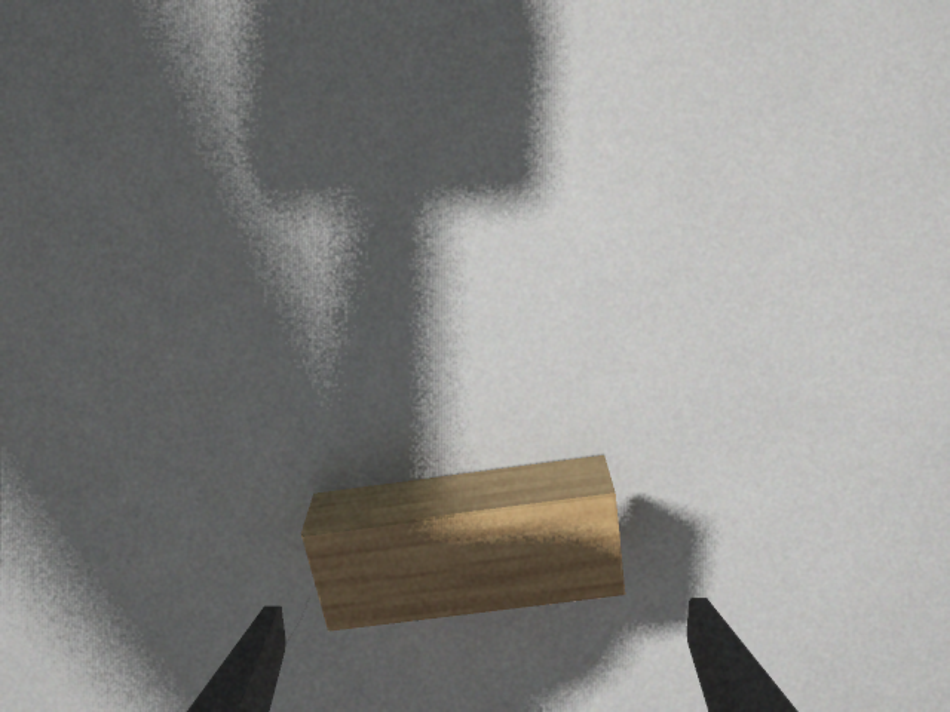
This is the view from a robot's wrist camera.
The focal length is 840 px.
three-part end effector move to pixel (x=420, y=85)	Left 0.4in, up 3.0in and forward 1.5in
the block at (x=465, y=543) approach depth from fingertips	1.0in
pixel (x=886, y=595) separation from fingertips	3.9in
pixel (x=155, y=432) left-right offset from the jaws	Left 2.5in
vertical end effector jog to pixel (x=155, y=432) in wrist frame	Up 0.5in
pixel (x=155, y=432) approach depth from fingertips	1.5in
